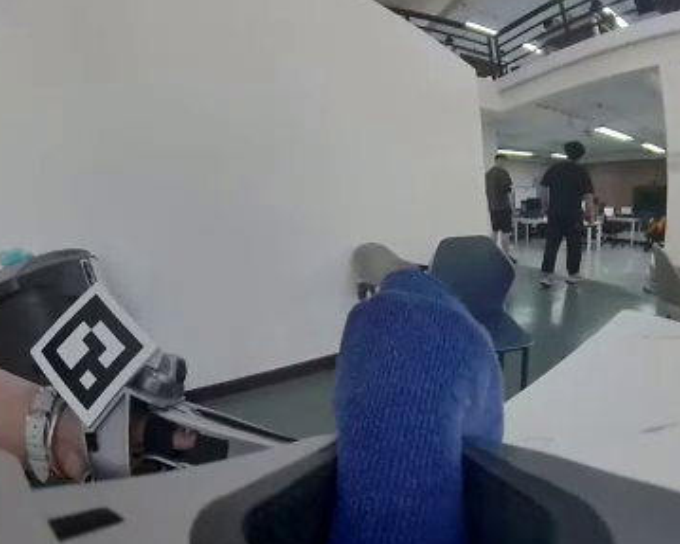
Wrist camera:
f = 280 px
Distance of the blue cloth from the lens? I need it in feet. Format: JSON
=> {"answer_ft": 0.2}
